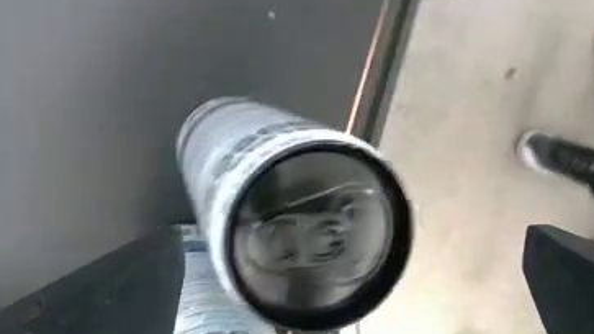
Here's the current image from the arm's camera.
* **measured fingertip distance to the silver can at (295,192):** 4.7 centimeters
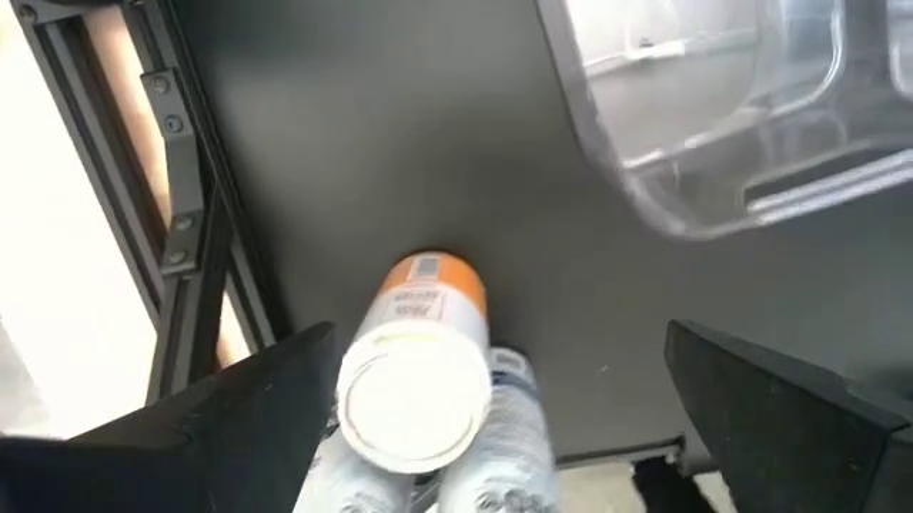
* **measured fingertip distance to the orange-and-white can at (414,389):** 9.1 centimeters
